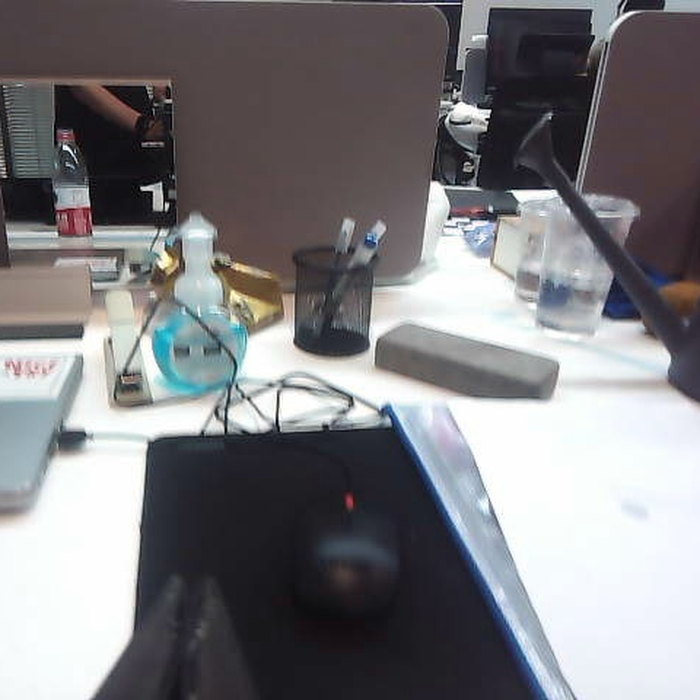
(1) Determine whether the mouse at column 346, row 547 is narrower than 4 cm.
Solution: No.
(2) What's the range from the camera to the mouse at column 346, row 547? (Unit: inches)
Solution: Approximately 14.7 in.
